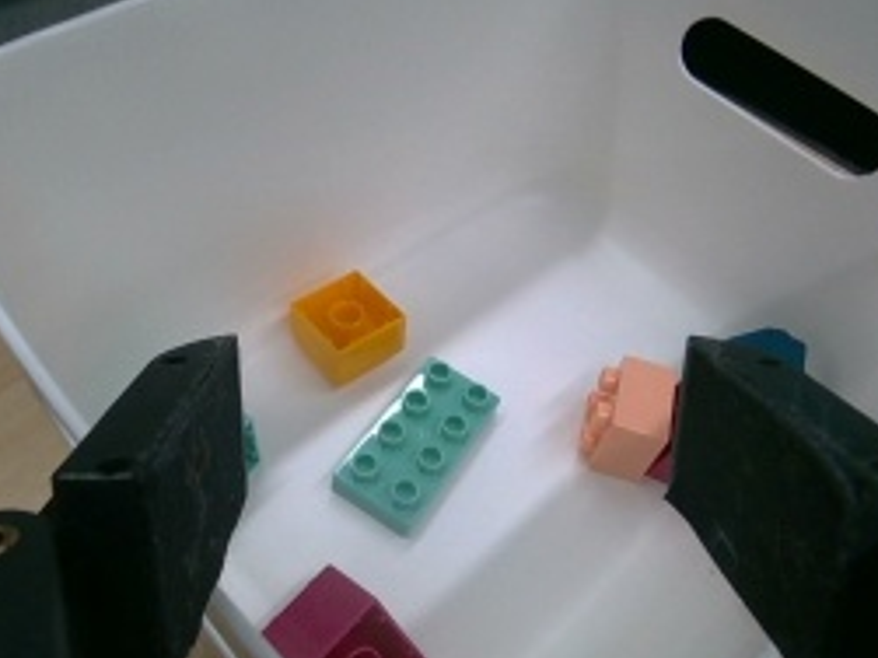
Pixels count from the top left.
> After a left-right flip of the image, is the magenta brick located at (348,642) to the right or left of the peach brick located at (631,414)?
Right
> Which way would a fan aimed from the peach brick located at (631,414) at the magenta brick located at (348,642) push the air, right or left as seen by the camera?
Left
> Suppose the picture is rotated 270 degrees clockwise. Is the bin located at (169,155) then in the top or bottom half?
Bottom
